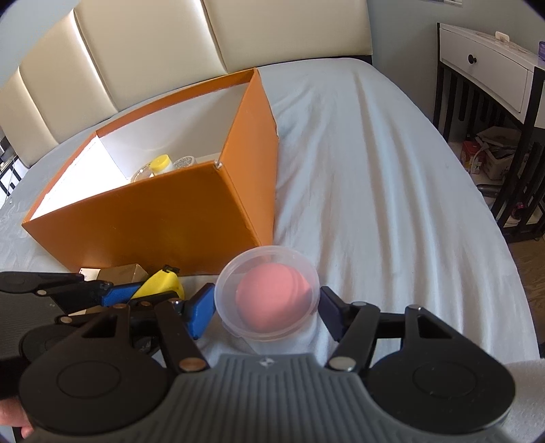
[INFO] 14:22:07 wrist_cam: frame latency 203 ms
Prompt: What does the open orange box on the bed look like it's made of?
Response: It looks like it's made of cardboard.

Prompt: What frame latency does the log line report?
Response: The log line reports a frame latency of 203 ms.

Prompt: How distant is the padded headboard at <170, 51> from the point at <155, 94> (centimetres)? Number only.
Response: 17

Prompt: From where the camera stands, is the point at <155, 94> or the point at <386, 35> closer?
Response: point at <386, 35>

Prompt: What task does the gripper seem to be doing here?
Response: Putting items into a box

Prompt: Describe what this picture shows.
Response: A black gripper holds a round, clear-looking item with a pink center over a bed with a pale sheet, next to an open orange box with a few things inside.

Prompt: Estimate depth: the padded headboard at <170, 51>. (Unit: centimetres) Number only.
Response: 60

